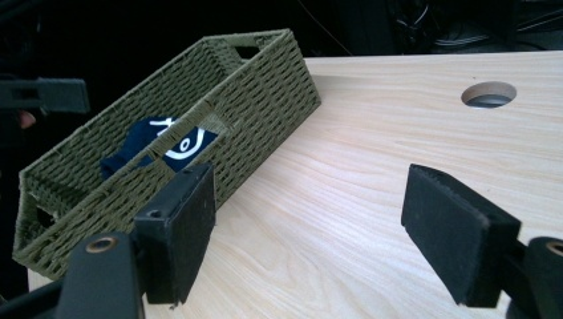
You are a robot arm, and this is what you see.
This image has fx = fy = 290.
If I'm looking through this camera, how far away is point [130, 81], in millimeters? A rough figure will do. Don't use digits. one thousand eighty-eight millimetres
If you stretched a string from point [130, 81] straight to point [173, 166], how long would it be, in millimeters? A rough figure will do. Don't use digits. eight hundred fifty-two millimetres
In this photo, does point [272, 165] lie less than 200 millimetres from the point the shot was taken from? no
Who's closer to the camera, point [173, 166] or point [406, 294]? point [406, 294]
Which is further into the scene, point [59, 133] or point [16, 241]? point [59, 133]
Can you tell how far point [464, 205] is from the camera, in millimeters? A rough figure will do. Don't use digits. seventy-one millimetres
